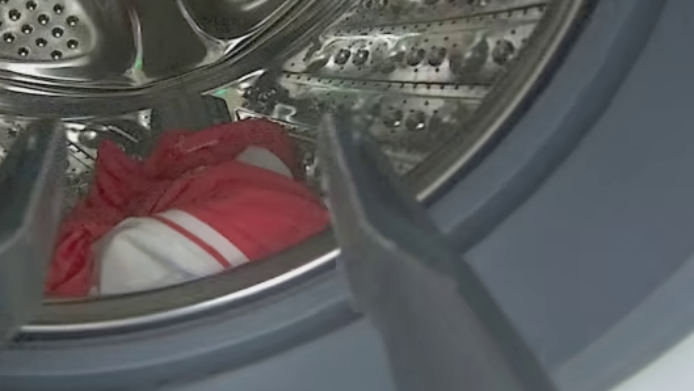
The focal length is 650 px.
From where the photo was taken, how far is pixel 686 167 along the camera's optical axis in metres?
0.200

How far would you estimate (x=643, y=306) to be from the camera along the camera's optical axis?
206mm

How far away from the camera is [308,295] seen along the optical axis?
0.284 meters

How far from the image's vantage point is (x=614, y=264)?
0.216 m

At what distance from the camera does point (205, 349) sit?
269 mm

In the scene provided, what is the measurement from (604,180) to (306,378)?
12.3 cm

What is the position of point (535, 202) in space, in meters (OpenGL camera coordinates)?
(0.063, -0.001, -0.244)

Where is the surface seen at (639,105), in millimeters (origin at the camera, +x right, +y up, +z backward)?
(88, 28, -217)

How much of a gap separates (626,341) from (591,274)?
22 millimetres

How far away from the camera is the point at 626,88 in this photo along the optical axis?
223 millimetres

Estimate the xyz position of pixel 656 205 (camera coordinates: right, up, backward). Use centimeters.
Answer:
(8.6, -0.2, -20.8)

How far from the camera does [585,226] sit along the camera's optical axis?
0.745 ft

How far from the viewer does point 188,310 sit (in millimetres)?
280

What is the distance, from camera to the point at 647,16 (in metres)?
0.215
